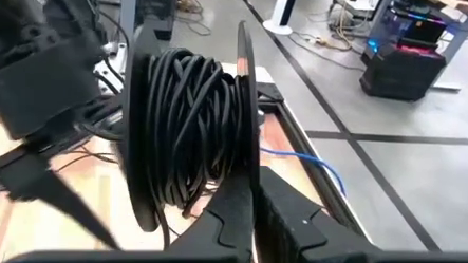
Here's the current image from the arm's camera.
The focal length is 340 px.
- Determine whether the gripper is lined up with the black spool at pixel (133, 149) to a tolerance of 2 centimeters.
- No.
